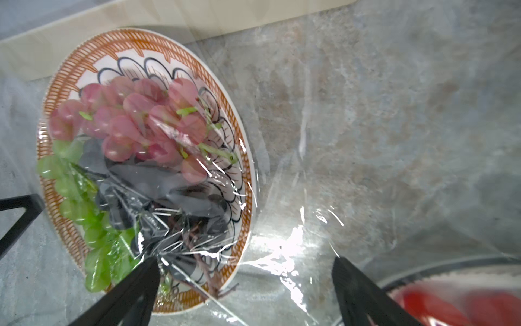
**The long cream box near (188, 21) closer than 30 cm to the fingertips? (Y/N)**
Y

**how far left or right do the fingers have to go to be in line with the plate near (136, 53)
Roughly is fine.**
left 0.09 m

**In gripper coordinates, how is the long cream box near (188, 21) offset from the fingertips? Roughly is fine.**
left 0.05 m; up 0.12 m; forward 0.13 m

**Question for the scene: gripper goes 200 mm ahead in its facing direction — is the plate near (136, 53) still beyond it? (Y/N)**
N

